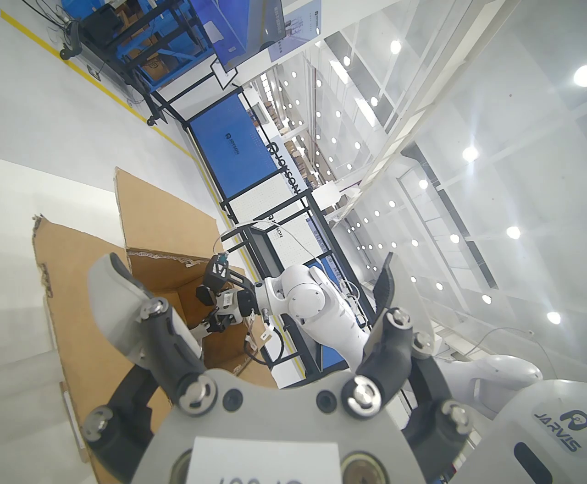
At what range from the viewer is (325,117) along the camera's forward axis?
5.405m

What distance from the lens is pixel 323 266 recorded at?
3104 mm

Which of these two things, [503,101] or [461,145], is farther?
[461,145]

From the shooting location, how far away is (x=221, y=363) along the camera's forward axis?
1.489 ft

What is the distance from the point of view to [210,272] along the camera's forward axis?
36.7 centimetres

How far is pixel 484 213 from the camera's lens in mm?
3957

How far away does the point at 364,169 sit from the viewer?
5.572 metres

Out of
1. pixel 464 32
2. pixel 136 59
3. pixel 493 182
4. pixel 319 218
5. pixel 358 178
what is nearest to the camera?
pixel 319 218

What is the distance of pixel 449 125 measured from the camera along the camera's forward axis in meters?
3.935

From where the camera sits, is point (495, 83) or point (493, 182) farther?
point (493, 182)

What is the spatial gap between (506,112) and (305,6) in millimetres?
3352

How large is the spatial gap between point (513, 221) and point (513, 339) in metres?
2.508

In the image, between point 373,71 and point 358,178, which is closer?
point 373,71

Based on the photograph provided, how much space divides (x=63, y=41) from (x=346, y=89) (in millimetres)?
4558

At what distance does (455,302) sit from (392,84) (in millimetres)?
5240

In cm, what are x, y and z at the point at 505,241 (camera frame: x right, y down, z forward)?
(411.4, -7.8, 377.4)

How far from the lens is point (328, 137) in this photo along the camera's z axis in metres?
5.812

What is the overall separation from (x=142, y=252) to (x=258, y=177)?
10.299ft

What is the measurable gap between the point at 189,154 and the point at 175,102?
0.744 m

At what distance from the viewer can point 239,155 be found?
332.7 cm

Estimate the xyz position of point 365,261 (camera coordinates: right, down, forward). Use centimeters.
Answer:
(242.2, 42.7, 621.9)

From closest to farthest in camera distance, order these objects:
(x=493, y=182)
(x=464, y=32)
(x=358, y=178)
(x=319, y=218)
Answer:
(x=319, y=218) → (x=464, y=32) → (x=493, y=182) → (x=358, y=178)

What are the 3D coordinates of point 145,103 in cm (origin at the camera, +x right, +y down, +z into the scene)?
(-159.8, -169.0, 249.3)
